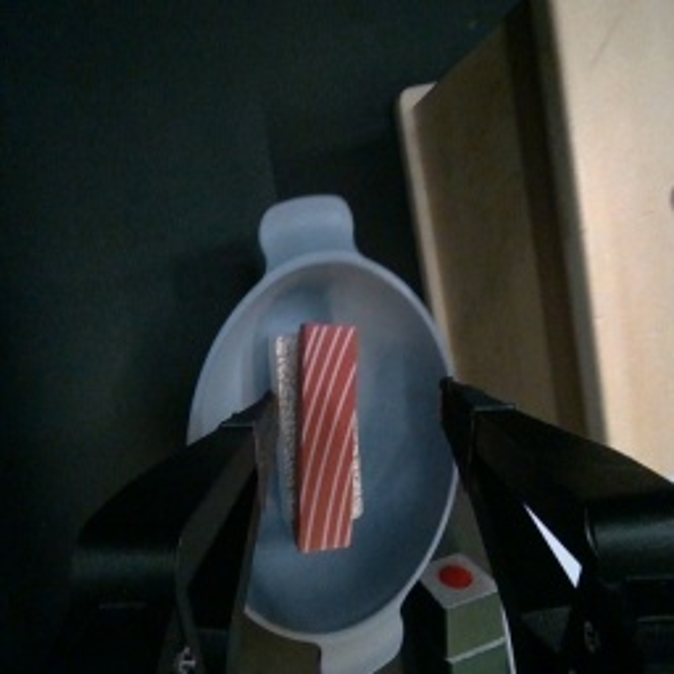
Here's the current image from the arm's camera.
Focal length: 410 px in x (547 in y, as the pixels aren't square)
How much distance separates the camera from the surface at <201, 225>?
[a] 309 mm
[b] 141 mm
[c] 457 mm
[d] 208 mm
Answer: d
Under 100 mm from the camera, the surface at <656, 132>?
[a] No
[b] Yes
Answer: a
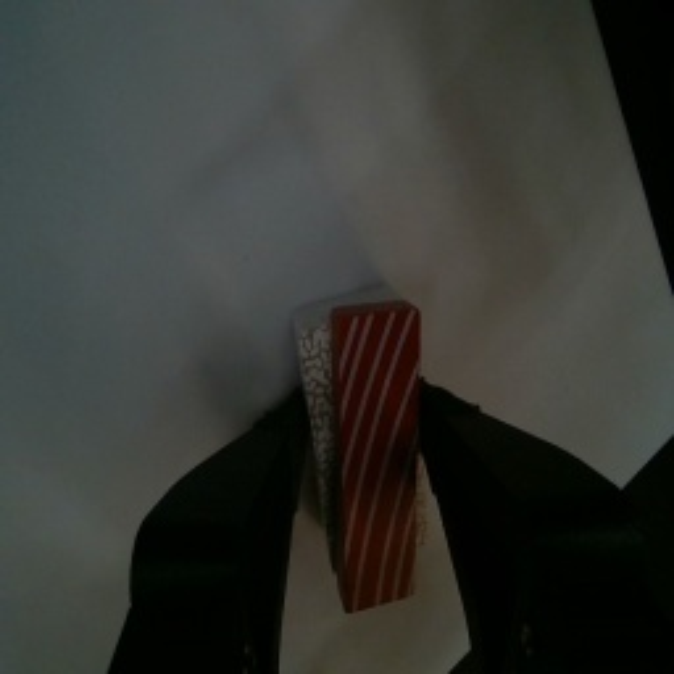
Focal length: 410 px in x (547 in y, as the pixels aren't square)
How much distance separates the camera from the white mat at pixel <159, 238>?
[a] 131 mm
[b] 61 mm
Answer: a
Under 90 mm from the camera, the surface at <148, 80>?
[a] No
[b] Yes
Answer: a
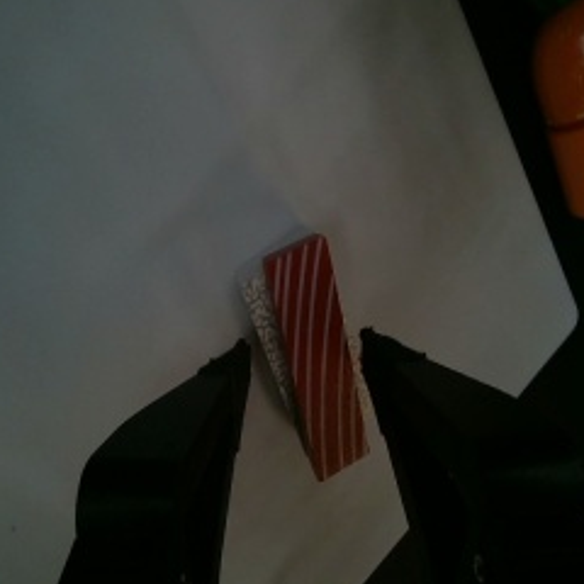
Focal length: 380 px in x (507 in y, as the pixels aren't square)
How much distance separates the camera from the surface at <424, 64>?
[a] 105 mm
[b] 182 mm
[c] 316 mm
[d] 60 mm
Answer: b
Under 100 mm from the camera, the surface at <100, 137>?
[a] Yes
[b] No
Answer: b
